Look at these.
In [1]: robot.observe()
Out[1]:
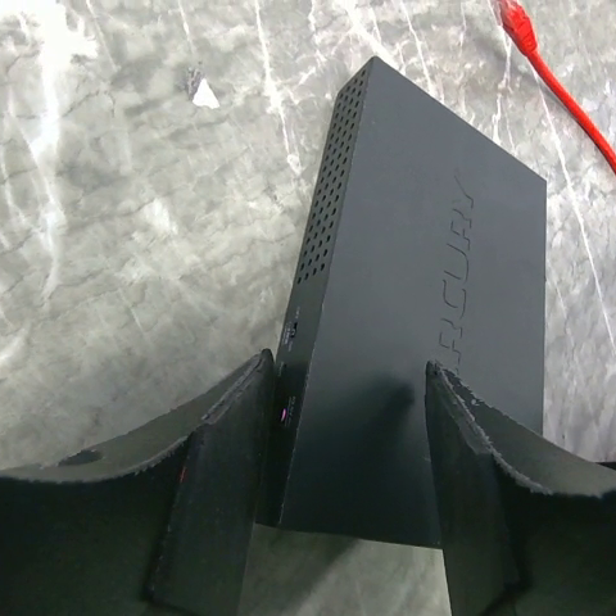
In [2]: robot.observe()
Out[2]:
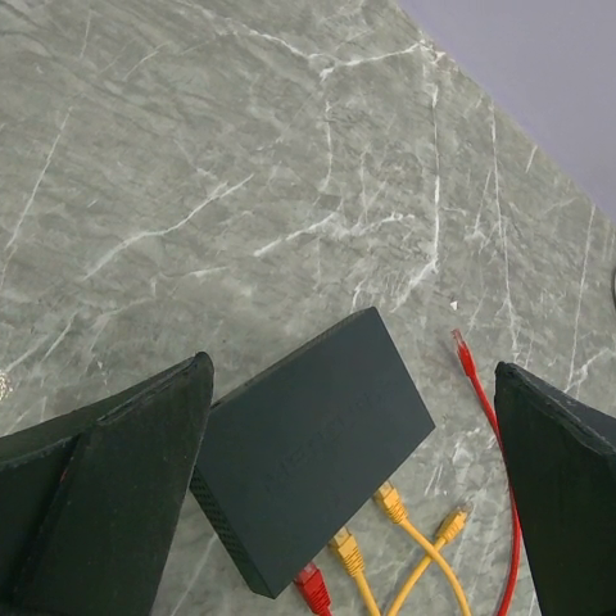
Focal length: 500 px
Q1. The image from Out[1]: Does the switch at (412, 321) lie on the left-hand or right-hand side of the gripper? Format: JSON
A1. {"estimate": "right"}

